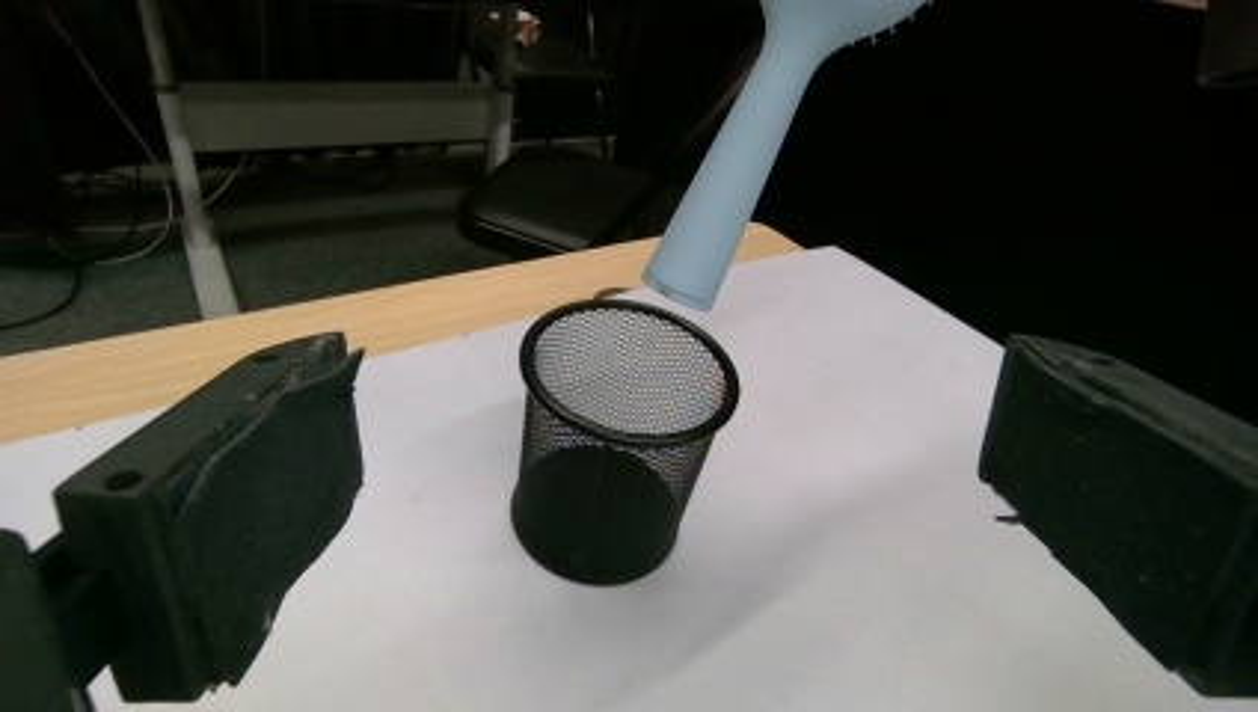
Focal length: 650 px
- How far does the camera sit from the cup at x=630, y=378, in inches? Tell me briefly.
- The cup at x=630, y=378 is at a depth of 12.2 in.
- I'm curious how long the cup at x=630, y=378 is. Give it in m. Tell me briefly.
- The longest measurement of the cup at x=630, y=378 is around 0.126 m.
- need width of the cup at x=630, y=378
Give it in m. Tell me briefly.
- For the cup at x=630, y=378, the width is 0.074 m.
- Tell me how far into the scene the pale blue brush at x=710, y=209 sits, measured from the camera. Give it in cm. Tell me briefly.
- The pale blue brush at x=710, y=209 sits 23.5 cm from the camera.
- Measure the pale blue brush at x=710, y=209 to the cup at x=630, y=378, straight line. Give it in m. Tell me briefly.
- From the pale blue brush at x=710, y=209 to the cup at x=630, y=378 it is 0.103 m.
